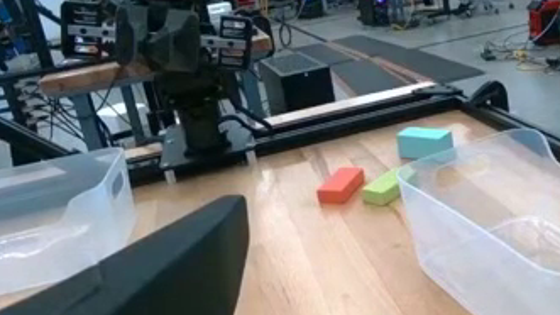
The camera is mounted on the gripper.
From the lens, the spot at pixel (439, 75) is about 4.0 m away.
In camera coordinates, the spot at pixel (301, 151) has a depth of 0.7 m.
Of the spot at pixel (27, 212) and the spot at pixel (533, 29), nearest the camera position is the spot at pixel (27, 212).
